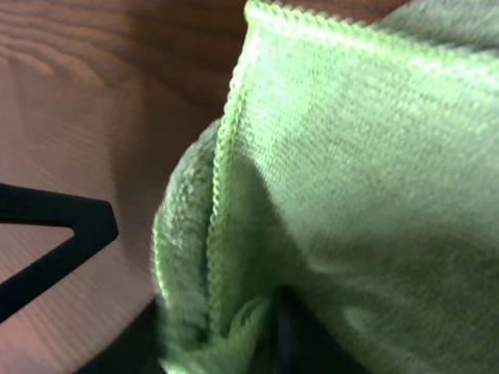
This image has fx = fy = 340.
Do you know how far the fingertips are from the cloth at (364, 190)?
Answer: 5.5 centimetres
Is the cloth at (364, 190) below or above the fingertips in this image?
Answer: above
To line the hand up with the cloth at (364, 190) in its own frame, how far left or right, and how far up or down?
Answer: right: 4.3 centimetres, up: 2.6 centimetres
